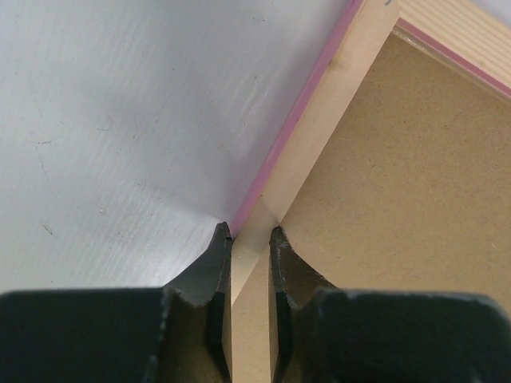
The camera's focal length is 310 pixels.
estimated depth of the wooden strip near [375, 19]: 127 millimeters
lateral gap to the wooden strip near [375, 19]: right 50 millimeters
